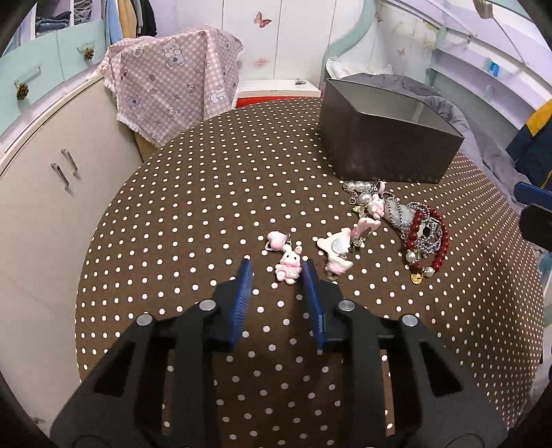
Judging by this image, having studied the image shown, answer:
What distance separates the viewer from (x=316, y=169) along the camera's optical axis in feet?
0.632

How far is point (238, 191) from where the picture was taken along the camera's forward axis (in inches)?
6.65

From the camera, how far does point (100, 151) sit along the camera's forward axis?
0.580 metres

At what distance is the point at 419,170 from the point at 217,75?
0.798 metres

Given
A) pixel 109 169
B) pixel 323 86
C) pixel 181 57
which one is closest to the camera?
pixel 181 57

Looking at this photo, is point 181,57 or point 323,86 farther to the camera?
point 323,86

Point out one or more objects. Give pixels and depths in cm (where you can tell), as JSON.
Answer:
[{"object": "heart", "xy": [276, 241], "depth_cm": 13.6}, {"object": "dark red bead bracelet", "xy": [428, 237]}]

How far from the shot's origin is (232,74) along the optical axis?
3.486 feet

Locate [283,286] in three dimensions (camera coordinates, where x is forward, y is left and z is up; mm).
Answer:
(121, -4, -43)

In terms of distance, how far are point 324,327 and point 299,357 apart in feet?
0.145

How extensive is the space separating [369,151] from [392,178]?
4.8 centimetres

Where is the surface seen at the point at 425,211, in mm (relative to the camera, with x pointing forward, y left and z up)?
(153, -130, 2)

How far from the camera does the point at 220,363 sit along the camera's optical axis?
89mm

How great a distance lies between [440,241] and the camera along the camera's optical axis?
0.143 m

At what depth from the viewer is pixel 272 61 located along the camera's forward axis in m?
1.277

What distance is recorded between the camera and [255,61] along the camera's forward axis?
49.55 inches

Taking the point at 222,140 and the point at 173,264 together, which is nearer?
the point at 173,264

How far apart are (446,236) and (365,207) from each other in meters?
0.084
